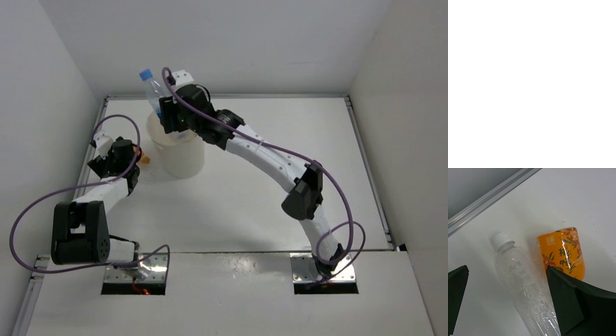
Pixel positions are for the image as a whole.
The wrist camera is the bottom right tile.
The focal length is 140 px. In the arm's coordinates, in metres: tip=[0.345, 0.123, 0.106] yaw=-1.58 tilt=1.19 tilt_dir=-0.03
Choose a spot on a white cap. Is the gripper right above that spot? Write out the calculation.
White cap: pixel (500, 240)
Where the gripper would land: (505, 280)
Gap right in the picture: about -0.008 m
Gap up in the picture: about 0.056 m
Picture right, in the arm's axes = (cos(yaw), sin(yaw)) = (cos(-1.58), sin(-1.58)) = (-0.009, -1.000)
Picture up, in the arm's axes = (-sin(yaw), cos(yaw)) = (1.000, -0.009)
Move = gap right * picture right + gap up * picture up = -0.008 * (-0.009, -1.000) + 0.056 * (1.000, -0.009) = (0.056, 0.007) m
Goal = tip + move = (0.345, 0.123) + (0.056, 0.007) = (0.401, 0.130) m
Length of the move = sqrt(0.056^2 + 0.007^2) = 0.056 m
Lined up (within 0.02 m)? 0.056 >= 0.02, so no
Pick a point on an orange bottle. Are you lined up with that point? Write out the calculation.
Orange bottle: pixel (564, 255)
Where the gripper would land: (505, 280)
Gap right in the picture: about 0.081 m
Gap up in the picture: about 0.025 m
Picture right, in the arm's axes = (cos(yaw), sin(yaw)) = (cos(-1.58), sin(-1.58)) = (-0.009, -1.000)
Picture up, in the arm's axes = (-sin(yaw), cos(yaw)) = (1.000, -0.009)
Move = gap right * picture right + gap up * picture up = 0.081 * (-0.009, -1.000) + 0.025 * (1.000, -0.009) = (0.024, -0.081) m
Goal = tip + move = (0.345, 0.123) + (0.024, -0.081) = (0.369, 0.042) m
Length of the move = sqrt(0.024^2 + (-0.081)^2) = 0.084 m
Lined up (within 0.02 m)? 0.084 >= 0.02, so no
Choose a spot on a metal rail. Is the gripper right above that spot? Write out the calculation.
Metal rail: pixel (466, 213)
Where the gripper would land: (505, 280)
Gap right in the picture: about -0.085 m
Gap up in the picture: about 0.142 m
Picture right, in the arm's axes = (cos(yaw), sin(yaw)) = (cos(-1.58), sin(-1.58)) = (-0.009, -1.000)
Picture up, in the arm's axes = (-sin(yaw), cos(yaw)) = (1.000, -0.009)
Move = gap right * picture right + gap up * picture up = -0.085 * (-0.009, -1.000) + 0.142 * (1.000, -0.009) = (0.143, 0.084) m
Goal = tip + move = (0.345, 0.123) + (0.143, 0.084) = (0.488, 0.207) m
Length of the move = sqrt(0.143^2 + 0.084^2) = 0.166 m
Lined up (within 0.02 m)? 0.166 >= 0.02, so no
